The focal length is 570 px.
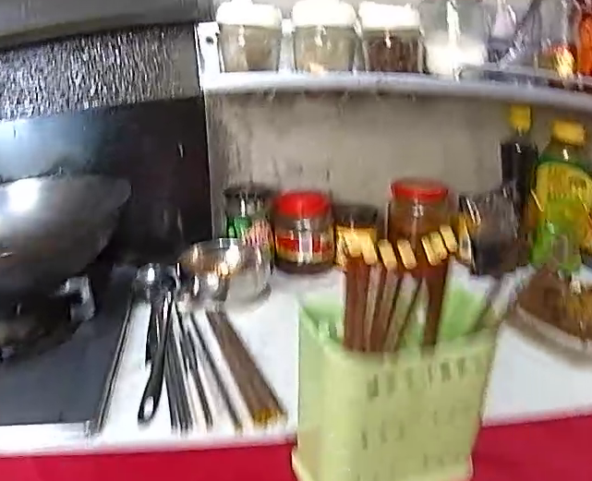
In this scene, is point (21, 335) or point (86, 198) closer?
point (21, 335)

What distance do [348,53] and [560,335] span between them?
42.7 centimetres

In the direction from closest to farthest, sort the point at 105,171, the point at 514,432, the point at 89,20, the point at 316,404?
1. the point at 316,404
2. the point at 514,432
3. the point at 89,20
4. the point at 105,171

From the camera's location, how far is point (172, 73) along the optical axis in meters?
0.781

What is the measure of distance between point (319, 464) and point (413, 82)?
0.498 metres

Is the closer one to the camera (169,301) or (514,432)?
(514,432)

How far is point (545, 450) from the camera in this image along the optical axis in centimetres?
47.0

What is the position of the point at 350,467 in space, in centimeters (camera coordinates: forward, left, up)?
(37.8, -4.2, -15.6)

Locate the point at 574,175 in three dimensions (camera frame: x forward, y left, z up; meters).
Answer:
(0.838, -0.446, 0.126)

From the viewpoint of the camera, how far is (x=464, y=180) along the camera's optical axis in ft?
2.937

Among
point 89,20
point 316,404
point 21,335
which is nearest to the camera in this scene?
point 316,404

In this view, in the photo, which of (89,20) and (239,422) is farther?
(89,20)

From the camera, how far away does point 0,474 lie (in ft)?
1.363

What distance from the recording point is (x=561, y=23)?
0.744m

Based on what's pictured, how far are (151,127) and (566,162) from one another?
0.634m

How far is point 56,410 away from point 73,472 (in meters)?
0.094

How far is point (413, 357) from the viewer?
0.359 meters

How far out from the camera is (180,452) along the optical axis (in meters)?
0.459

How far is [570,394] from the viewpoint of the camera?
561mm

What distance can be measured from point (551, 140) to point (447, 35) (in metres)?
0.269

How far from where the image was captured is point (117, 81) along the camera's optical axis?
772 mm

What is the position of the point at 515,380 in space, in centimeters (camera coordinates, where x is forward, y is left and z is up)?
(58.6, -24.7, -14.0)

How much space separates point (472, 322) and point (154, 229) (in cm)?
55.9
